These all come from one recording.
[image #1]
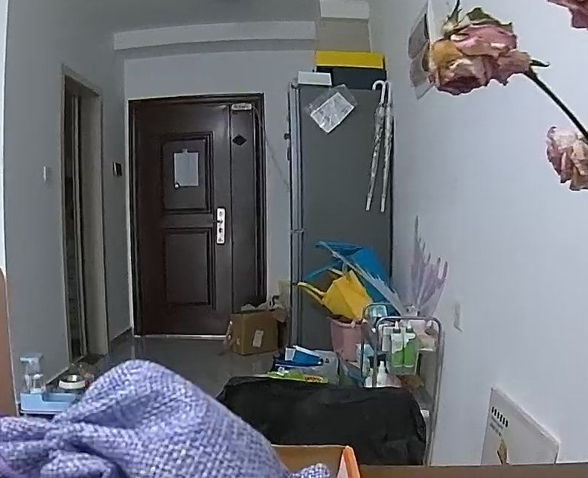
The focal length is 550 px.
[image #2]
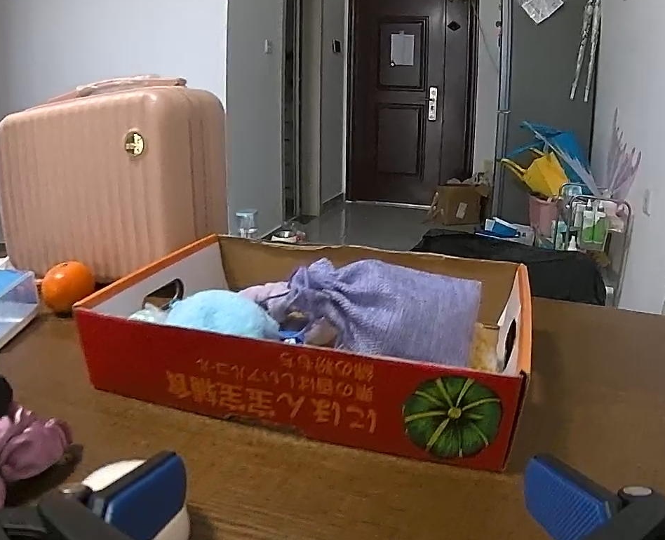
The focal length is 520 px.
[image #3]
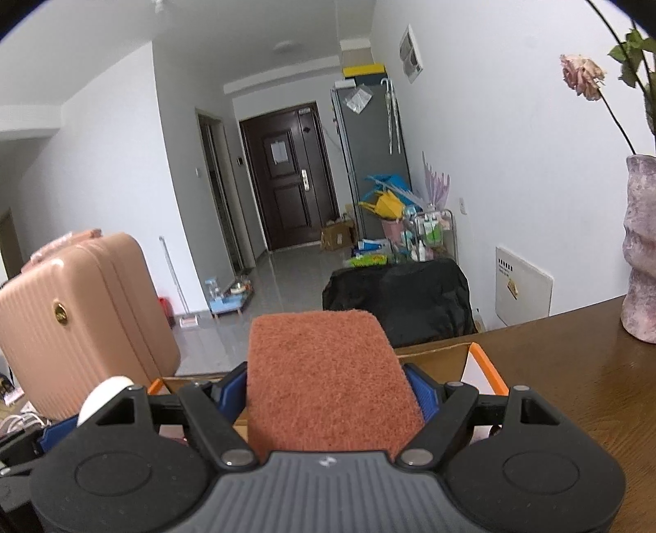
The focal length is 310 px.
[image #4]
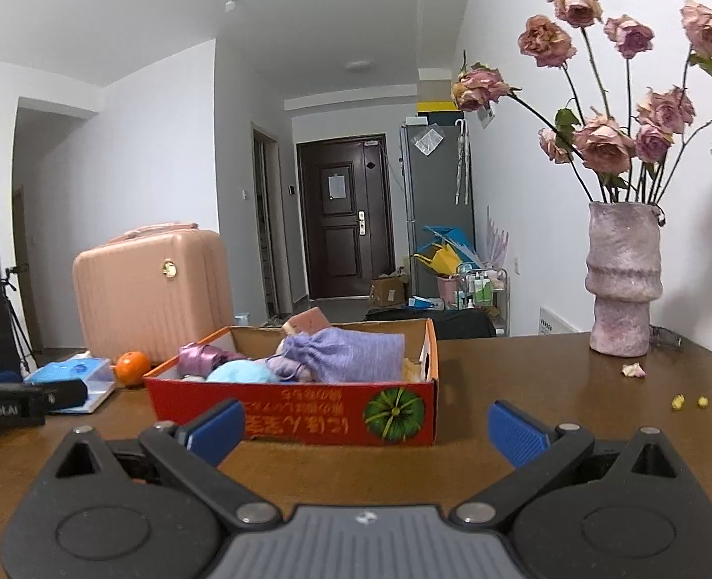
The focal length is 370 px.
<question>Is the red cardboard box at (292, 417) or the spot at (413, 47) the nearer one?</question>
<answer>The red cardboard box at (292, 417)</answer>
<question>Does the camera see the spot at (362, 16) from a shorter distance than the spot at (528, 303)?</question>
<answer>No</answer>
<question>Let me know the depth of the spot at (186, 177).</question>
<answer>2.71 m</answer>
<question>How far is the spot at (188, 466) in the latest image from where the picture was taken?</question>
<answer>0.07 m</answer>
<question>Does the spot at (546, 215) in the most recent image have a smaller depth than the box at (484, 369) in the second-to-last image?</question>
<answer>No</answer>
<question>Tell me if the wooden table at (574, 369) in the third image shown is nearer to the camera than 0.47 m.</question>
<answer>Yes</answer>
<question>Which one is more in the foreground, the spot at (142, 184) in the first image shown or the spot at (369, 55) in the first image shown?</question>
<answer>The spot at (369, 55) in the first image shown</answer>
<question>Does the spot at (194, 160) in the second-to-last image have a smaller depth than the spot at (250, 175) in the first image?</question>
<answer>Yes</answer>
